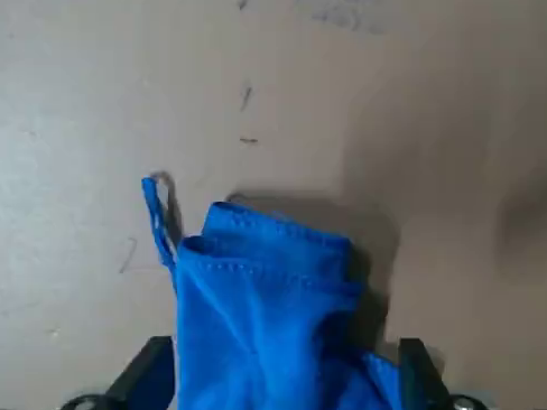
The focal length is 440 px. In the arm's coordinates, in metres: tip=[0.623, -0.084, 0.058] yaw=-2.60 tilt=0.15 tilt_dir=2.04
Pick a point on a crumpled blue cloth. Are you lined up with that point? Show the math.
Crumpled blue cloth: at (278, 326)
Going straight down, the gripper lands at: (292, 317)
Offset right in the picture ≈ -0.006 m
Offset up in the picture ≈ -0.006 m
Picture right, in the arm's axes = (cos(yaw), sin(yaw)) = (cos(-2.60), sin(-2.60)) = (-0.857, -0.516)
Picture up, in the arm's axes = (-sin(yaw), cos(yaw)) = (0.516, -0.857)
Move = offset right · picture right + offset up · picture up = -0.006 · (-0.857, -0.516) + (-0.006) · (0.516, -0.857) = (0.002, 0.008) m
Goal = tip + move = (0.623, -0.084) + (0.002, 0.008) = (0.625, -0.076) m
Distance to move = √(0.002² + 0.008²) = 0.008 m
Lined up (within 0.02 m)? 0.008 < 0.02, so yes
